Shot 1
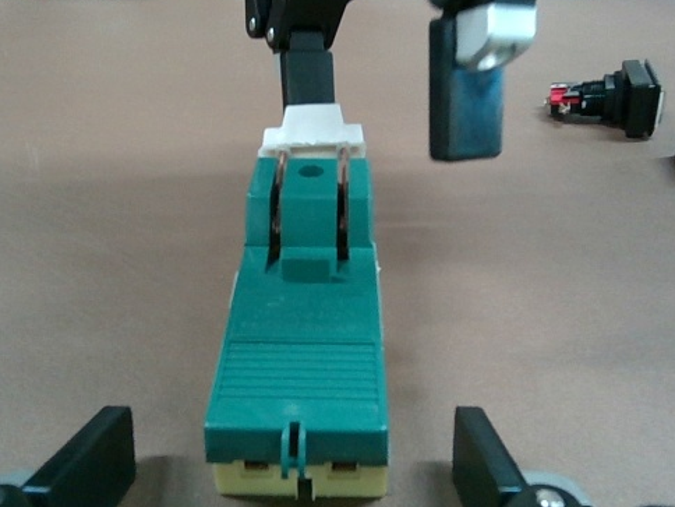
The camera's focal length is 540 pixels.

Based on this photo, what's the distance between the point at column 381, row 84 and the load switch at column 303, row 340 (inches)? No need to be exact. Around 11 inches, point to point.
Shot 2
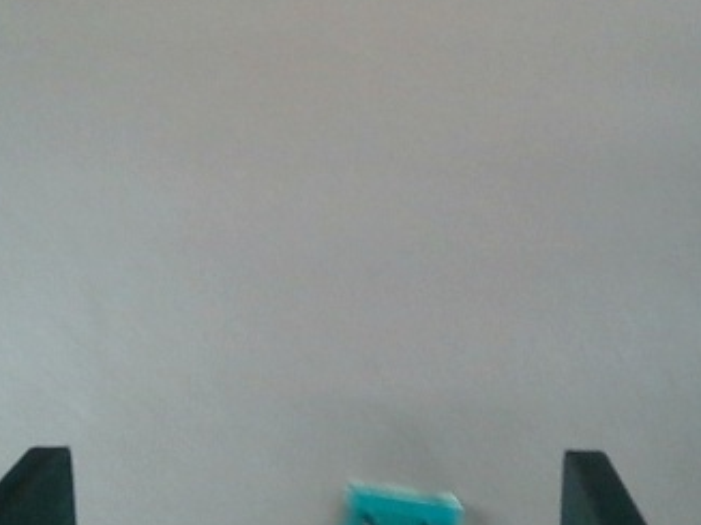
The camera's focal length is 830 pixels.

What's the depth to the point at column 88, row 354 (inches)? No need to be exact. Maybe 15 inches.
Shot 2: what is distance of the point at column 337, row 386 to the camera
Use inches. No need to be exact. Roughly 14 inches.
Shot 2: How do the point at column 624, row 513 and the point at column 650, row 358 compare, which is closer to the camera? The point at column 624, row 513, it seems.
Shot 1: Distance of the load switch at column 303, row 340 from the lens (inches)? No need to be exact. 6 inches from the camera.
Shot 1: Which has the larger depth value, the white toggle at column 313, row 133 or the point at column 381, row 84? Probably the point at column 381, row 84.
